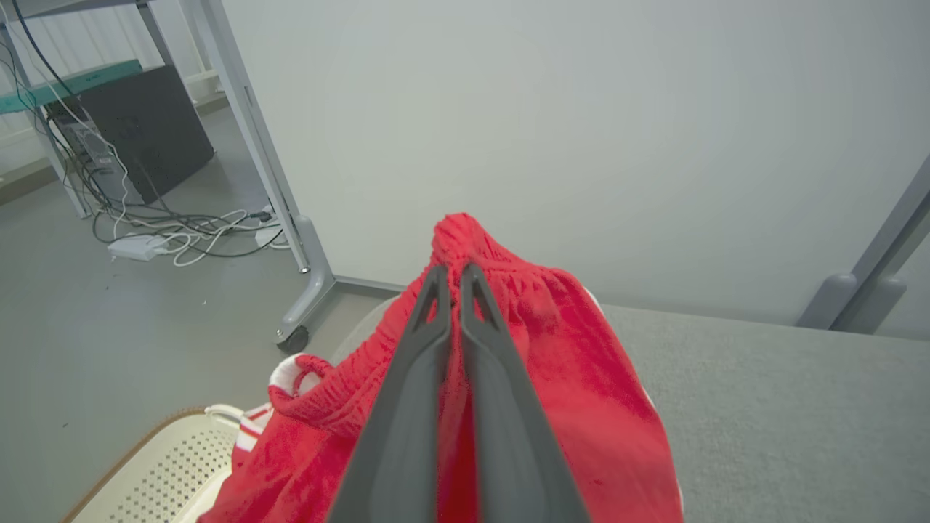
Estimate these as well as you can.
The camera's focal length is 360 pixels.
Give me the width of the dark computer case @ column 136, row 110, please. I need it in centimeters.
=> 48 cm
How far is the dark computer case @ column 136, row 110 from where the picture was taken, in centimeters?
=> 135 cm
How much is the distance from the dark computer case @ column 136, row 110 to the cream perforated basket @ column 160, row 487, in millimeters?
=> 1506 mm
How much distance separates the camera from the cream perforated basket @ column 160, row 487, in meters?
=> 0.50 m
